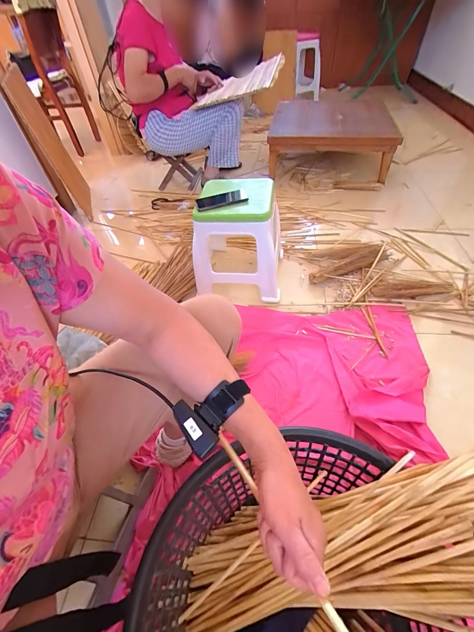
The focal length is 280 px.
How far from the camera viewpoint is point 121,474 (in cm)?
68.3

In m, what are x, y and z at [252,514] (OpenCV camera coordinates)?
(0.033, 0.415, 0.594)

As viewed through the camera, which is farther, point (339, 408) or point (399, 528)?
point (339, 408)

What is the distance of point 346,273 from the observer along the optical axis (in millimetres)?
1097

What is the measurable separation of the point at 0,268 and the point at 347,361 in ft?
2.772

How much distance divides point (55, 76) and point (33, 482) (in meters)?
2.570

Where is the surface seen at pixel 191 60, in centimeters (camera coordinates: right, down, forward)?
(-20.2, -114.6, 127.2)

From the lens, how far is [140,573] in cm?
41.7

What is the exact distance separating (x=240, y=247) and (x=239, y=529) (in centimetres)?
101.0

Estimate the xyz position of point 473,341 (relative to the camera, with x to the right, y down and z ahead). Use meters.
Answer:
(0.745, 0.081, 0.893)

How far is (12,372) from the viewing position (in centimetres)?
21.3

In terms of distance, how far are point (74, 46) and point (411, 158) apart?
2.178m

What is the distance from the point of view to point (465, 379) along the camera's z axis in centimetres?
80.5

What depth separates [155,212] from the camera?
4.978 ft

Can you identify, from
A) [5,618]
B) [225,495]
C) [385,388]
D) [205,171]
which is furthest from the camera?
[205,171]

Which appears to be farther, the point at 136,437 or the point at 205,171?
the point at 205,171

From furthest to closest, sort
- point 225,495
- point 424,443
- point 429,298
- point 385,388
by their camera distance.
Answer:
1. point 429,298
2. point 385,388
3. point 424,443
4. point 225,495

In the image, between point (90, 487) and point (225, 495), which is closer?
point (90, 487)

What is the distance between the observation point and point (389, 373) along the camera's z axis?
2.700 feet

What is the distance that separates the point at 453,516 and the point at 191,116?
64.52 inches

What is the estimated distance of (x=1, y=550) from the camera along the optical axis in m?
0.231

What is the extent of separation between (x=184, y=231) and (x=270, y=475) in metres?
1.236

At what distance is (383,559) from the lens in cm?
40.6
